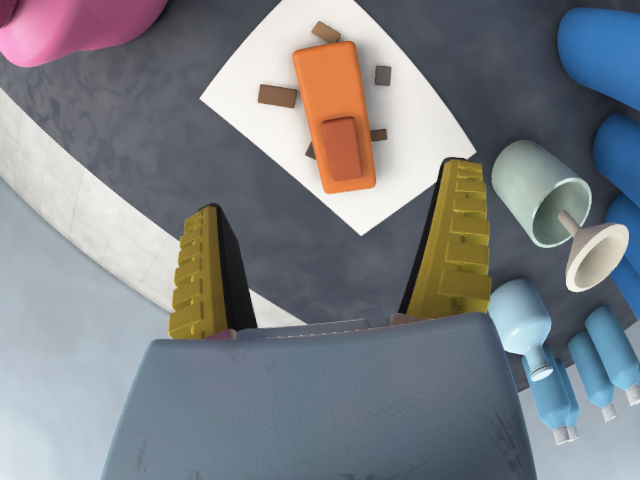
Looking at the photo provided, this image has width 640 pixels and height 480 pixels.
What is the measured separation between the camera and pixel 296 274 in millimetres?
332

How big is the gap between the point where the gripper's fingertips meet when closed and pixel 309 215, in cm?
14.1

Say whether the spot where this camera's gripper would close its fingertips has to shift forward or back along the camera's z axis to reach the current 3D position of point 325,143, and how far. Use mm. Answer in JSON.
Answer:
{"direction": "forward", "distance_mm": 66}

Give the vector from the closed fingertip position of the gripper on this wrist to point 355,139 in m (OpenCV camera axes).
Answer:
(0.021, -0.055, 0.062)

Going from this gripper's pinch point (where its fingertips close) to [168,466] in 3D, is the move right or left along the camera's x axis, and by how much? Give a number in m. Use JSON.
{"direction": "left", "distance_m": 0.032}

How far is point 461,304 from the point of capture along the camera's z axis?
0.063 m

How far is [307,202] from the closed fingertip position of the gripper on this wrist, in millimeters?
133

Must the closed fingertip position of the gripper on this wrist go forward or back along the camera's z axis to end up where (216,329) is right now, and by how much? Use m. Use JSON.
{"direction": "back", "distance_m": 0.065}

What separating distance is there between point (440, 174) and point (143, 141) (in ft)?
0.852

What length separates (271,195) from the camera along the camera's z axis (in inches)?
10.52

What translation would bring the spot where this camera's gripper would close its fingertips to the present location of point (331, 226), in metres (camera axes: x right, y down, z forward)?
(0.007, 0.004, 0.147)

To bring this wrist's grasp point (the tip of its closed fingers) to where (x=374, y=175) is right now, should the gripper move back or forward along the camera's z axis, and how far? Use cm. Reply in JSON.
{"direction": "forward", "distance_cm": 8.8}

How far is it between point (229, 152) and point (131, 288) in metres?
1.910

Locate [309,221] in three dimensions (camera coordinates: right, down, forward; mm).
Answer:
(-10, -18, 284)

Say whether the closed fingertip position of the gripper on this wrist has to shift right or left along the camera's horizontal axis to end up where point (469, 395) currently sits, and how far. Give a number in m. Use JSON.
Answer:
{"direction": "right", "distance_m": 0.018}

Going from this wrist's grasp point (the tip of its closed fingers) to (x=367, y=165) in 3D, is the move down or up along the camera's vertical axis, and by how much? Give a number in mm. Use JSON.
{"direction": "up", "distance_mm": 41}

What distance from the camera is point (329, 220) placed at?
0.926 feet

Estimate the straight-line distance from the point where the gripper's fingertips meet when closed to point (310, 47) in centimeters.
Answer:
11.8

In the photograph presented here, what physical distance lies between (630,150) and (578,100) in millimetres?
70

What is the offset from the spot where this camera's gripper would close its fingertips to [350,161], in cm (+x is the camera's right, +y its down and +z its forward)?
(1.8, -4.1, 7.3)
